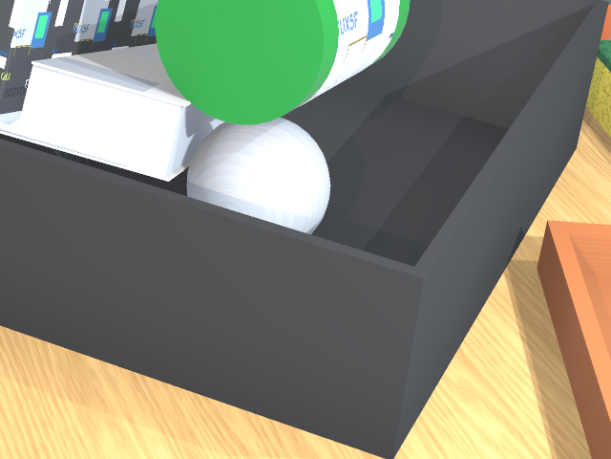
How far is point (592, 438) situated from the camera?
564mm

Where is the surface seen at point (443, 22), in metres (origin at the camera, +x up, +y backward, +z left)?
(0.096, -0.752, -0.064)

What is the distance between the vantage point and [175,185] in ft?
2.251

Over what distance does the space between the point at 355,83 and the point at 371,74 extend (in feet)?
0.034

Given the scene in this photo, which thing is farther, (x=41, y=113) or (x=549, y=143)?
(x=549, y=143)

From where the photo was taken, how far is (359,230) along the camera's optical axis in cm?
67.0

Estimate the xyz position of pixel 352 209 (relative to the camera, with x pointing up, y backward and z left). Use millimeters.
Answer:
(8, -684, -20)

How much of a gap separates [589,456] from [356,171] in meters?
0.198

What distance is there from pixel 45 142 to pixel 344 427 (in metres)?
0.163

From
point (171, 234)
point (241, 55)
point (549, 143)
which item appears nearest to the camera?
point (171, 234)

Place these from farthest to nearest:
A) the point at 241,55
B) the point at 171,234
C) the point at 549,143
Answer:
the point at 549,143
the point at 241,55
the point at 171,234

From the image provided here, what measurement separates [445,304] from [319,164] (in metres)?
0.093

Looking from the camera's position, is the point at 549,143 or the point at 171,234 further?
the point at 549,143

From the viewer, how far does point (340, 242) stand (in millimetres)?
661

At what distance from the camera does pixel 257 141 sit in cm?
61.4

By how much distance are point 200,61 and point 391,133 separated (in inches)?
6.65

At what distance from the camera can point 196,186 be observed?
2.038 feet

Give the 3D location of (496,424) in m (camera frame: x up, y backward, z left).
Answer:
(-0.069, -0.574, -0.068)

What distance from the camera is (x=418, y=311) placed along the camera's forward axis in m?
0.518

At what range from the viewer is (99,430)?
54.7cm

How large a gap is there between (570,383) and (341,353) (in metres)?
0.107

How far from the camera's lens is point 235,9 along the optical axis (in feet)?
1.927

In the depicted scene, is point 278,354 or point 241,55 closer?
point 278,354
